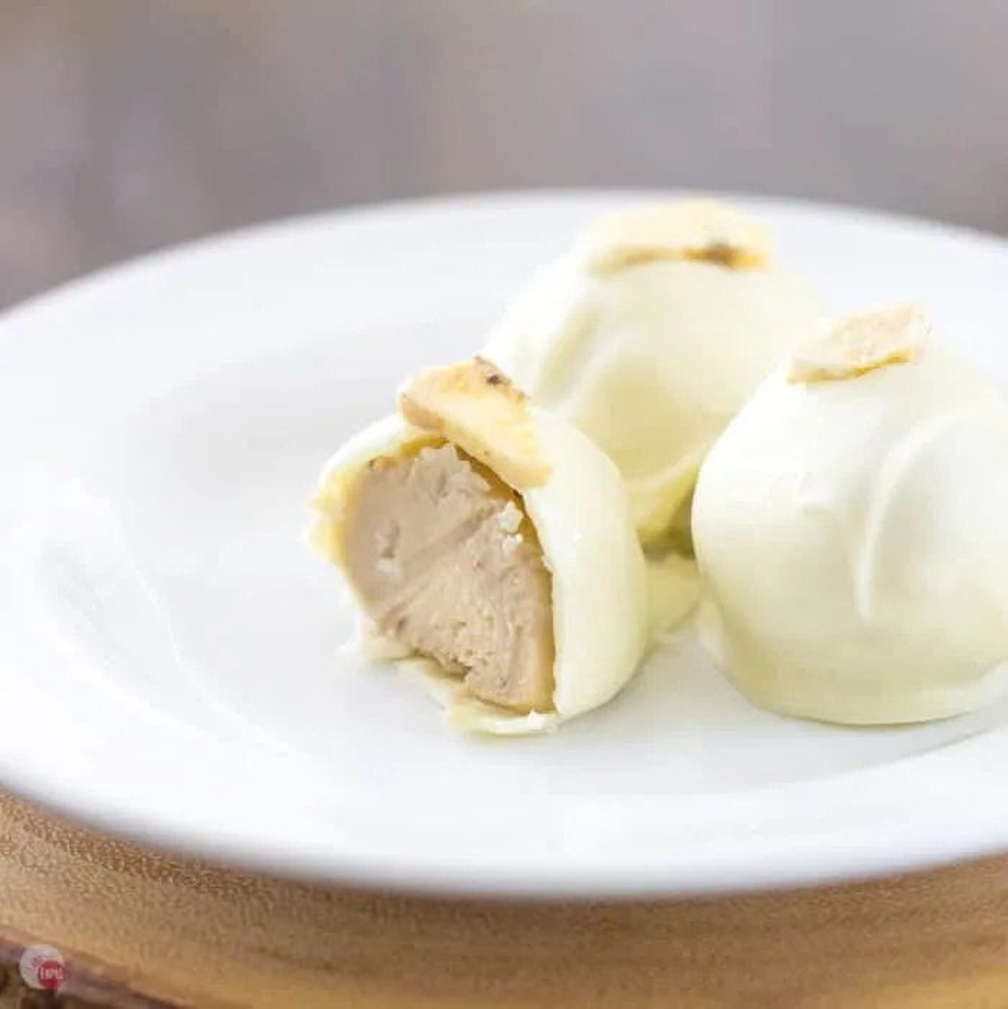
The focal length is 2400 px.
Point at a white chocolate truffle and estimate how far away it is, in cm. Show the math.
Position in the image: (488, 551)
Edge pixels: (402, 390), (595, 707)
Apparent size = sqrt((595 - 402)^2 + (707 - 390)^2) = 371 px
Real size: about 3.4 cm
Distance from the camera = focal length * real size / apparent size = 2400 * 3.4 / 371 = 22.0 cm
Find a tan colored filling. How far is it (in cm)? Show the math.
Position in the image: (454, 573)
Edge pixels: (379, 461), (546, 708)
Apparent size = sqrt((546 - 379)^2 + (708 - 461)^2) = 298 px
Real size: about 2.8 cm
Distance from the camera = focal length * real size / apparent size = 2400 * 2.8 / 298 = 22.6 cm
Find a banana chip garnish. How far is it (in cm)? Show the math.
Position in the image: (676, 236)
Edge pixels: (578, 241), (768, 235)
Apparent size = sqrt((768 - 578)^2 + (241 - 235)^2) = 190 px
Real size: about 1.9 cm
Distance from the camera = focal length * real size / apparent size = 2400 * 1.9 / 190 = 24.0 cm
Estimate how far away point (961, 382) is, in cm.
21.7
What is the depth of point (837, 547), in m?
0.213
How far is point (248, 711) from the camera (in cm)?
22.2
